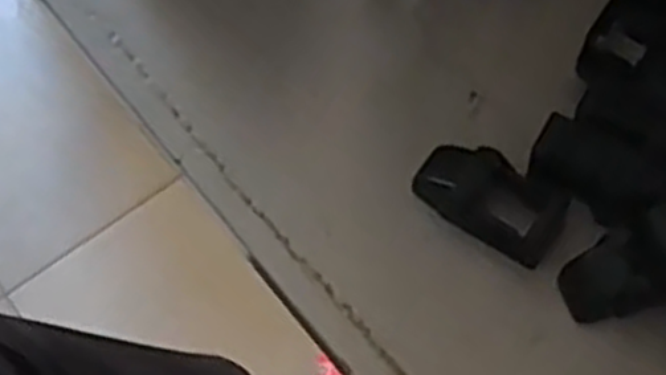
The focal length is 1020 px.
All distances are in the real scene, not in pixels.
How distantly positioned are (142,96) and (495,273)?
0.138 meters

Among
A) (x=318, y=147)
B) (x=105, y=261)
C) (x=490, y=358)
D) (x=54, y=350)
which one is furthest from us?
(x=105, y=261)

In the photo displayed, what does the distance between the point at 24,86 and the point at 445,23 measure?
0.801 metres

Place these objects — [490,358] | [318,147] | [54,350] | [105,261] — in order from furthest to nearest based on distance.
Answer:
[105,261]
[54,350]
[318,147]
[490,358]

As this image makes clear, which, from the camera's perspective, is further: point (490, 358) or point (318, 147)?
point (318, 147)

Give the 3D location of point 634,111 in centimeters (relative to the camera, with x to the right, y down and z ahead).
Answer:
(9.9, -2.5, 33.3)

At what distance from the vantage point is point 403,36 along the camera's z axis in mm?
370

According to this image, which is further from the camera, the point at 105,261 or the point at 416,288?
the point at 105,261

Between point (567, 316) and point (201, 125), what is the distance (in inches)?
5.52

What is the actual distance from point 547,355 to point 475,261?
0.121 ft

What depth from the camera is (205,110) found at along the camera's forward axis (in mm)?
362

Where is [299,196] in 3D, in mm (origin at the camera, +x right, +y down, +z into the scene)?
(-11, 3, 342)

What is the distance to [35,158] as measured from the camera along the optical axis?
1023 mm

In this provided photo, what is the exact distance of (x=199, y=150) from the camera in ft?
1.154

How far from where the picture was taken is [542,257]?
1.072ft

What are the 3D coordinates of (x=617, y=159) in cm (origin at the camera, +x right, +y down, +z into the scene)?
(9.0, -0.9, 31.9)

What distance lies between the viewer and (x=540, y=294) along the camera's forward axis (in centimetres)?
32.1

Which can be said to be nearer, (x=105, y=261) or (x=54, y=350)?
(x=54, y=350)

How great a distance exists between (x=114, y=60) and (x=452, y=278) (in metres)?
0.146

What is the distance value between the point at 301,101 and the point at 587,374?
0.133m

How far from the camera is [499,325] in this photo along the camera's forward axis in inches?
12.45

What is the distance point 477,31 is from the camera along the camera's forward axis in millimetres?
370

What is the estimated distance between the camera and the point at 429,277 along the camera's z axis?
1.064ft
